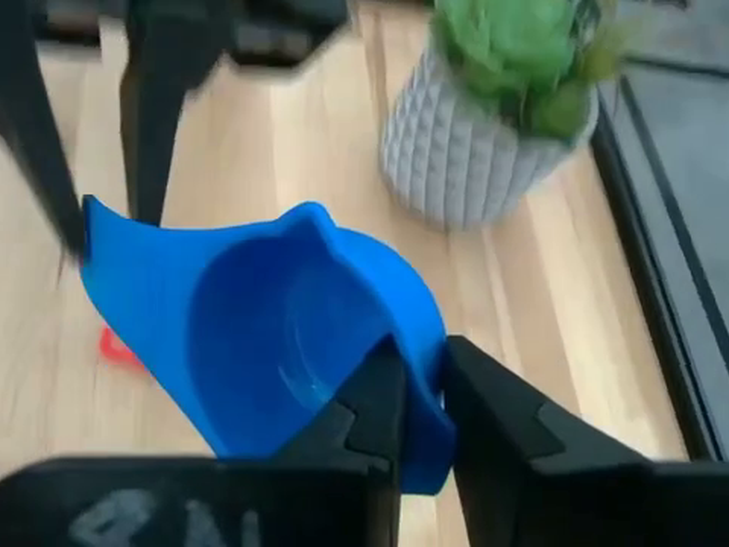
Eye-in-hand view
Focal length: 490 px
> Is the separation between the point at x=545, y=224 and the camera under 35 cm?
no
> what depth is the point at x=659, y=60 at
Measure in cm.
211.7 cm
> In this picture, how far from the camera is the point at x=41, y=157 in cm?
13.8 cm
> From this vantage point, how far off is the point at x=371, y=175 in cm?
42.1 cm
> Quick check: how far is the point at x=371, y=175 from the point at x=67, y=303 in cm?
24.4 cm
